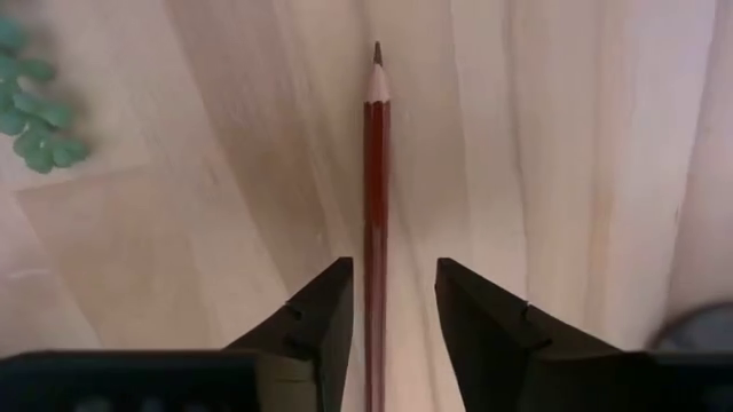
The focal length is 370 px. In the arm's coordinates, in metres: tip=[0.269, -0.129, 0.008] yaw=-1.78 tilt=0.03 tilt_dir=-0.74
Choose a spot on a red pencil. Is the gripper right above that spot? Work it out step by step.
Red pencil: at (375, 195)
Spot straight below the gripper: (393, 245)
Offset right in the picture ~ -0.006 m
Offset up in the picture ~ 0.019 m
Picture right, in the arm's axes = (cos(yaw), sin(yaw)) = (cos(-1.78), sin(-1.78)) = (-0.208, -0.978)
Picture up, in the arm's axes = (-sin(yaw), cos(yaw)) = (0.978, -0.208)
Move = offset right * picture right + offset up * picture up = -0.006 * (-0.208, -0.978) + 0.019 * (0.978, -0.208) = (0.020, 0.002) m
Target = tip + move = (0.269, -0.129) + (0.020, 0.002) = (0.289, -0.127) m
Distance to move = sqrt(0.020**2 + 0.002**2) = 0.02010 m
Lined up (within 0.02 m)? 0.02010 >= 0.02, so no
